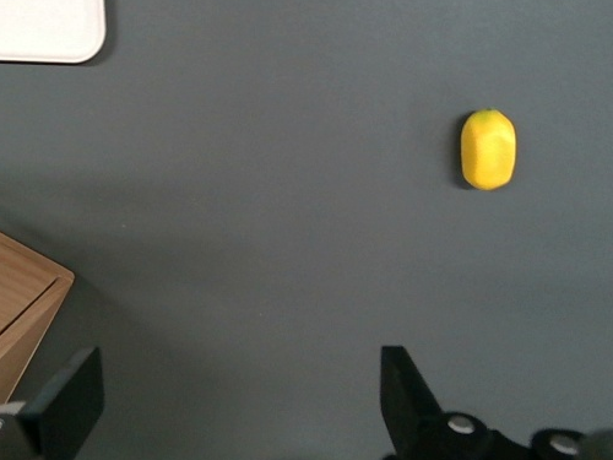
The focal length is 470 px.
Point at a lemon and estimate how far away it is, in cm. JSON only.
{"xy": [487, 131], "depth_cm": 45.4}
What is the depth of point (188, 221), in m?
0.53
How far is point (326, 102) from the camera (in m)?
0.49
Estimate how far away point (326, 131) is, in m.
0.50
